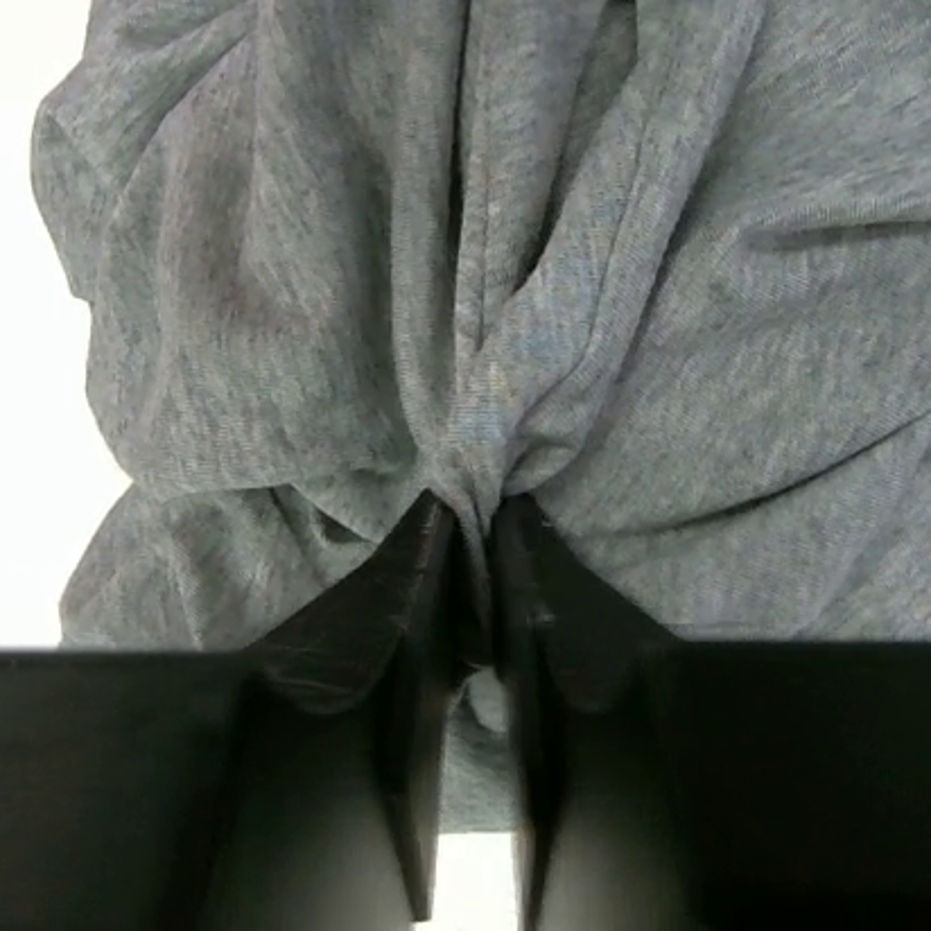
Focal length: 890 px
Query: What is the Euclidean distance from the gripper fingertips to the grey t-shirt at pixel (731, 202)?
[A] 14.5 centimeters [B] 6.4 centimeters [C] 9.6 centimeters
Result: [B]
